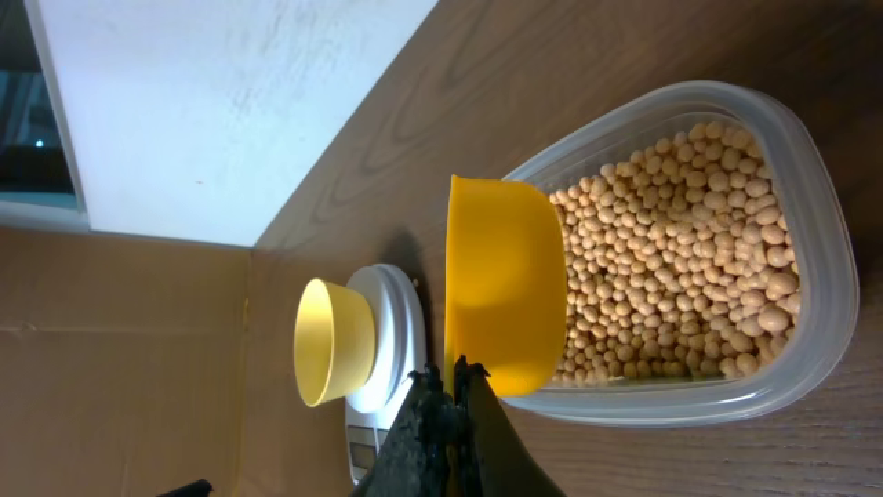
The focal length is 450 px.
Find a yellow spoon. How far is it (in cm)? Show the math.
Location: (507, 276)
Endpoints: (504, 395), (508, 181)
Span in the image = sqrt((508 - 504)**2 + (395 - 181)**2) = 214 px
Actual span ~ 5.8 cm
Depth = focal length * actual span / span in the image = 450 * 5.8 / 214 = 12.2 cm
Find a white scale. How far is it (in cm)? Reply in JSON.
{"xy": [378, 280], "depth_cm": 42.6}
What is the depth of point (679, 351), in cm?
17.9
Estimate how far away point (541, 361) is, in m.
0.114
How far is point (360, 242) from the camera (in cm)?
57.0
